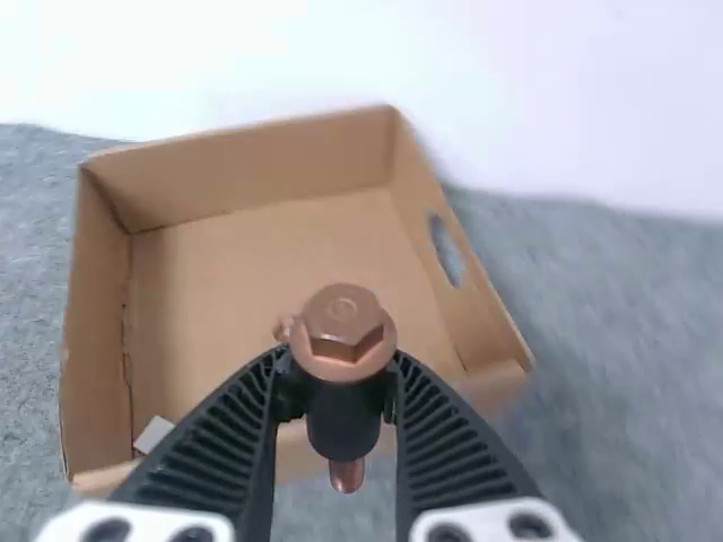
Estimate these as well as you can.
the spot at <150, 95> observed depth (m) ... 0.37
Euclidean the cardboard box at <262, 169>–the black sleeve at <343, 416> (m) ... 0.25
the black sleeve at <343, 416> depth from viewpoint (m) ... 0.12
the cardboard box at <262, 169> depth (m) ... 0.33
distance camera to the spot at <238, 111> (m) ... 0.37
the spot at <96, 361> camera depth (m) ... 0.25
